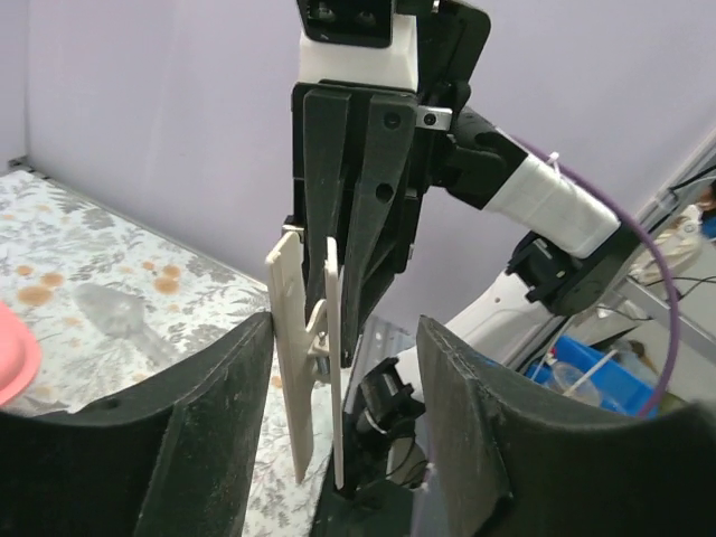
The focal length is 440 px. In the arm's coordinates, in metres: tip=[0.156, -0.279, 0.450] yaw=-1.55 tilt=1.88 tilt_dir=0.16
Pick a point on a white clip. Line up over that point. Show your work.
White clip: pixel (304, 344)
Where the gripper would land: (307, 395)
Gap right in the image ≈ -0.008 m
Gap up in the image ≈ 0.011 m
Image right, in the arm's axes = (cos(yaw), sin(yaw)) = (cos(-1.55), sin(-1.55)) = (0.021, -1.000)
Image up, in the arm's axes = (-sin(yaw), cos(yaw)) = (1.000, 0.021)
Move = gap right * image right + gap up * image up = -0.008 * (0.021, -1.000) + 0.011 * (1.000, 0.021) = (0.011, 0.008) m
Goal = tip + move = (0.156, -0.279) + (0.011, 0.008) = (0.167, -0.271) m
Length of the move = sqrt(0.011^2 + 0.008^2) = 0.014 m
Lined up before the move (within 0.02 m)? 0.014 < 0.02, so yes
